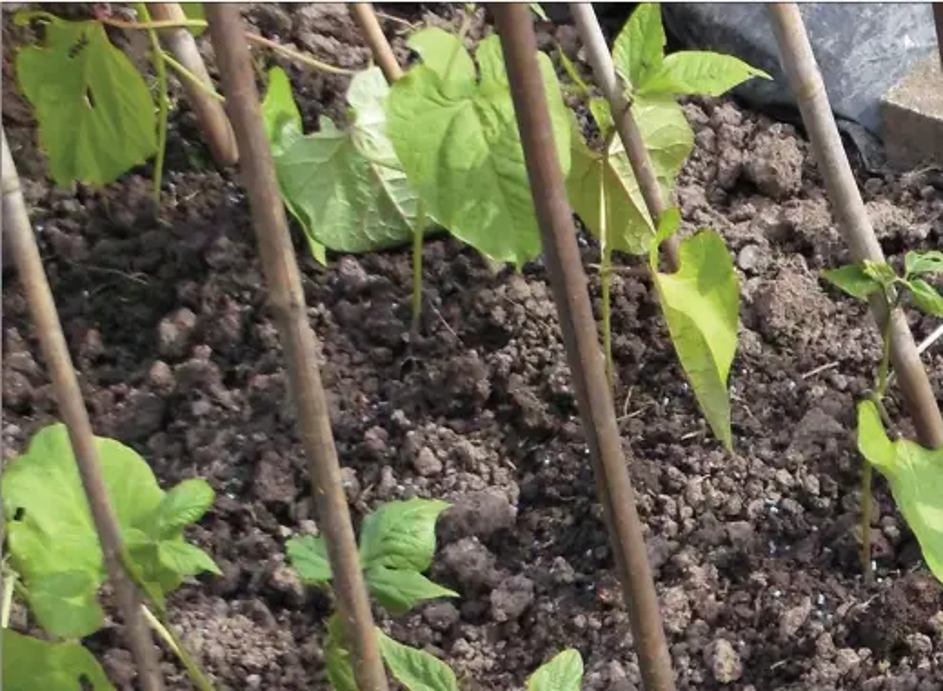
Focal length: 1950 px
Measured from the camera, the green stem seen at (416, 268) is 42.4 in away.
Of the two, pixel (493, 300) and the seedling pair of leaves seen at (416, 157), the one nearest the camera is the seedling pair of leaves seen at (416, 157).
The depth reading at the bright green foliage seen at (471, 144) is 35.3 in.
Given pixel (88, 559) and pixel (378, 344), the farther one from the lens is pixel (378, 344).
